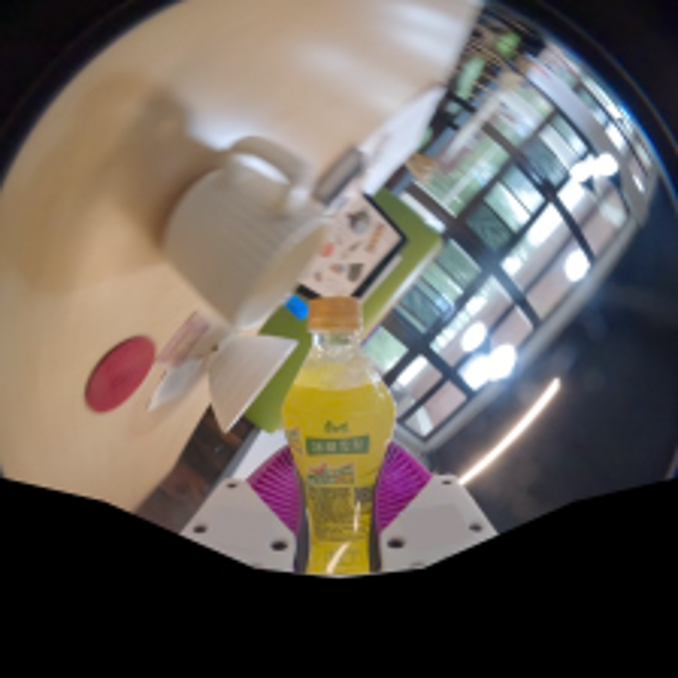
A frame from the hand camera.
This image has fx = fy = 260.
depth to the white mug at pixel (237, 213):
10.7 centimeters
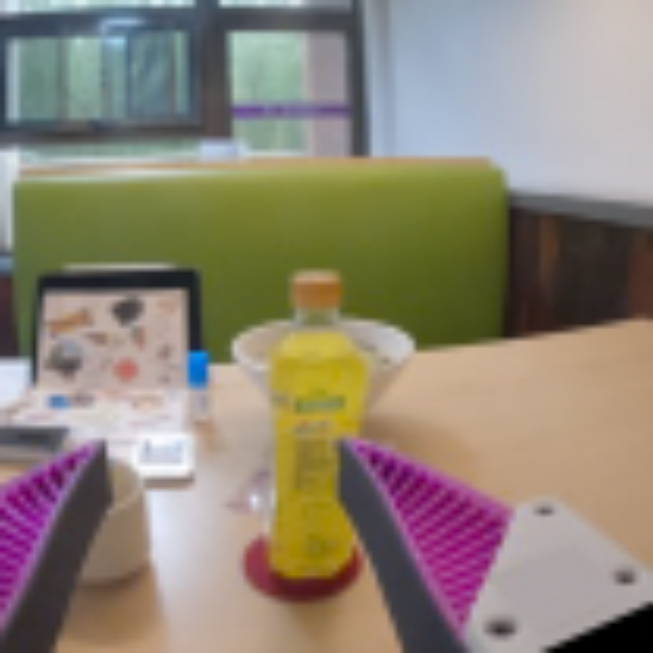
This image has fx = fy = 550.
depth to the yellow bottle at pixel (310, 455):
33.2 centimeters
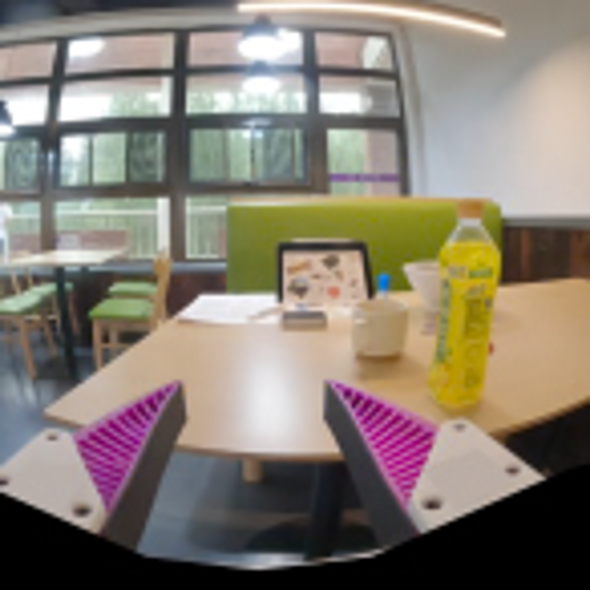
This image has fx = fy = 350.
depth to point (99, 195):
292.8 centimeters
